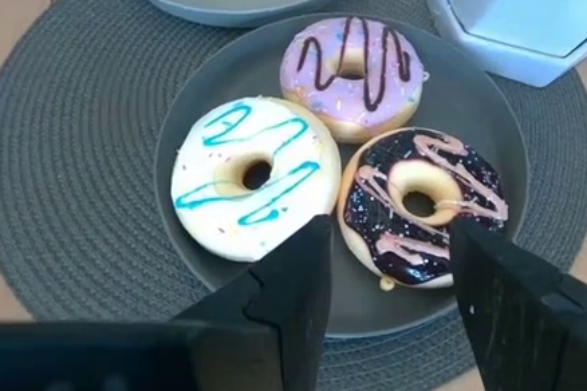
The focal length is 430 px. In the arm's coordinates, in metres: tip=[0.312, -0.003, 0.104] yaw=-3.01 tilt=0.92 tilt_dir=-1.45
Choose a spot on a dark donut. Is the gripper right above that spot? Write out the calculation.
Dark donut: pixel (422, 204)
Where the gripper would land: (372, 334)
Error right in the image ~ 0.028 m
Error up in the image ~ 0.067 m
Image right, in the arm's axes = (cos(yaw), sin(yaw)) = (cos(-3.01), sin(-3.01)) = (-0.991, -0.131)
Image up, in the arm's axes = (-sin(yaw), cos(yaw)) = (0.131, -0.991)
Move = error right * image right + error up * image up = 0.028 * (-0.991, -0.131) + 0.067 * (0.131, -0.991) = (-0.019, -0.070) m
Target = tip + move = (0.312, -0.003) + (-0.019, -0.070) = (0.293, -0.073) m
Length of the move = sqrt((-0.019)**2 + (-0.070)**2) = 0.073 m
Lined up (within 0.02 m)? 0.073 >= 0.02, so no
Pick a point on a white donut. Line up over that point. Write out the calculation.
White donut: pixel (252, 181)
Where the gripper would land: (372, 334)
Error right in the image ~ -0.062 m
Error up in the image ~ 0.074 m
Image right, in the arm's axes = (cos(yaw), sin(yaw)) = (cos(-3.01), sin(-3.01)) = (-0.991, -0.131)
Image up, in the arm's axes = (-sin(yaw), cos(yaw)) = (0.131, -0.991)
Move = error right * image right + error up * image up = -0.062 * (-0.991, -0.131) + 0.074 * (0.131, -0.991) = (0.071, -0.065) m
Target = tip + move = (0.312, -0.003) + (0.071, -0.065) = (0.383, -0.068) m
Length of the move = sqrt(0.071**2 + (-0.065)**2) = 0.096 m
Lined up before the move (within 0.02 m)? 0.096 >= 0.02, so no
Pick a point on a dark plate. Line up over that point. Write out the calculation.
Dark plate: pixel (227, 81)
Where the gripper would land: (372, 334)
Error right in the image ~ -0.088 m
Error up in the image ~ 0.148 m
Image right, in the arm's axes = (cos(yaw), sin(yaw)) = (cos(-3.01), sin(-3.01)) = (-0.991, -0.131)
Image up, in the arm's axes = (-sin(yaw), cos(yaw)) = (0.131, -0.991)
Move = error right * image right + error up * image up = -0.088 * (-0.991, -0.131) + 0.148 * (0.131, -0.991) = (0.107, -0.135) m
Target = tip + move = (0.312, -0.003) + (0.107, -0.135) = (0.419, -0.138) m
Length of the move = sqrt(0.107**2 + (-0.135)**2) = 0.172 m
Lined up before the move (within 0.02 m)? 0.172 >= 0.02, so no
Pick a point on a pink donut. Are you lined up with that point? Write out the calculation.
Pink donut: pixel (354, 71)
Where the gripper would land: (372, 334)
Error right in the image ~ -0.009 m
Error up in the image ~ 0.142 m
Image right, in the arm's axes = (cos(yaw), sin(yaw)) = (cos(-3.01), sin(-3.01)) = (-0.991, -0.131)
Image up, in the arm's axes = (-sin(yaw), cos(yaw)) = (0.131, -0.991)
Move = error right * image right + error up * image up = -0.009 * (-0.991, -0.131) + 0.142 * (0.131, -0.991) = (0.028, -0.140) m
Target = tip + move = (0.312, -0.003) + (0.028, -0.140) = (0.340, -0.143) m
Length of the move = sqrt(0.028**2 + (-0.140)**2) = 0.143 m
Lined up (within 0.02 m)? 0.143 >= 0.02, so no
